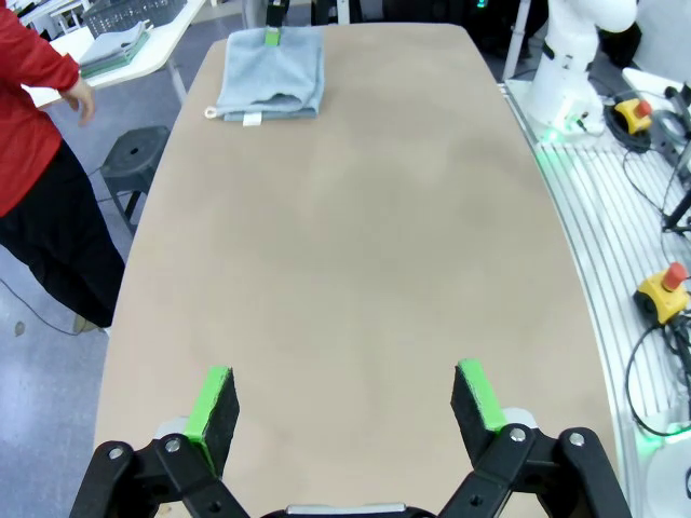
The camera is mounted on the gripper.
Is pixel (462, 468) less than 50 cm from the camera? True or false?
Answer:
true
Looking at this photo, what's the depth of pixel (294, 72)? Answer in a sentence.
Answer:
That's 58.9 cm.
Guess how far pixel (351, 192) is from the lens. Answer in a sentence.
Answer:
Its depth is about 51.9 cm.
I'm trying to tell which is farther from the camera, pixel (148, 135) or pixel (407, 182). Answer in a sentence.
Answer:
Pixel (148, 135) is the farther one.
Roughly how far is pixel (221, 234) from pixel (462, 468) in the actual scene? Tell me briefly.
Answer:
39.8 cm or so.
closest to cam between pixel (221, 234) and pixel (284, 472)? Answer in a sentence.
Answer:
Pixel (284, 472) is closer.
